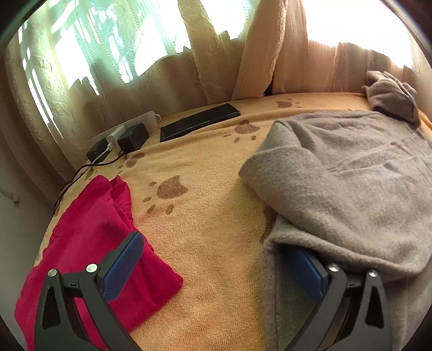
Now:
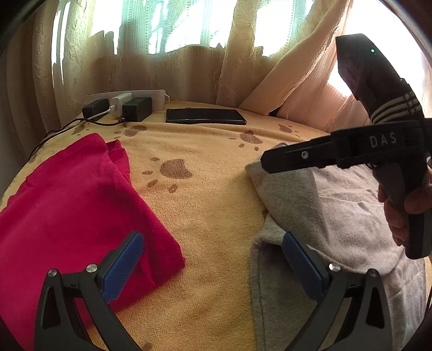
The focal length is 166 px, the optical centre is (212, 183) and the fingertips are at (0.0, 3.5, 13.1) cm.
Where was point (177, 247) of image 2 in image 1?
[169, 270]
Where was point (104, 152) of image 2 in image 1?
[107, 192]
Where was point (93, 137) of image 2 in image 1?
[98, 179]
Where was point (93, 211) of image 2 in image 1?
[101, 248]
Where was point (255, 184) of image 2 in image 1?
[250, 181]
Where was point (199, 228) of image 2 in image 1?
[195, 245]
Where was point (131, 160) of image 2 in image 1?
[132, 191]
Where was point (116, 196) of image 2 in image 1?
[113, 232]
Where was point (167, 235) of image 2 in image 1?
[158, 259]
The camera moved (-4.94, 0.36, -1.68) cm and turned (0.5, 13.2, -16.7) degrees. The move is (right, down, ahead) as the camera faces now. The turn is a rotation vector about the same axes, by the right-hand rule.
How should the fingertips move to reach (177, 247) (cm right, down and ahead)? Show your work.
Match in image 1: (169, 270)
Lens distortion: too large to triangulate
Estimated depth ~ 11.4 cm
Right of the camera ~ -2.6 cm
Down from the camera ~ 4.8 cm
Offset = (right, down, depth) - fingertips = (-2.6, 4.8, 11.4) - (0.0, 3.5, 13.1) = (-2.6, 1.3, -1.7) cm
If I closed now, would that point be between the fingertips? maybe
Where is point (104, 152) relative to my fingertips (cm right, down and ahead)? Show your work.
Match in image 1: (107, 192)
Lens distortion: significant, but it mostly cancels in the depth
Without the rotation = (107, 192) rotated by (-0.5, -13.2, 16.7) degrees = (46, 152)
Shift in x = 46 - 104 = -58 px
Pixels from centre = 46 - 212 = -166 px
Depth = (focal length * move right - pixels from centre * move ahead) / shift = (166 * (-4.94) - (-166) * (-1.68)) / (-58) = (-820.04 - 278.88) / (-58) = -1098.92 / (-58) = 18.9 cm
Right of the camera ~ -14.7 cm
Down from the camera ~ -4.2 cm
Offset = (right, down, depth) - fingertips = (-14.7, -4.2, 18.9) - (0.0, 3.5, 13.1) = (-14.7, -7.7, 5.8) cm
If I closed now, would that point be between the fingertips? no
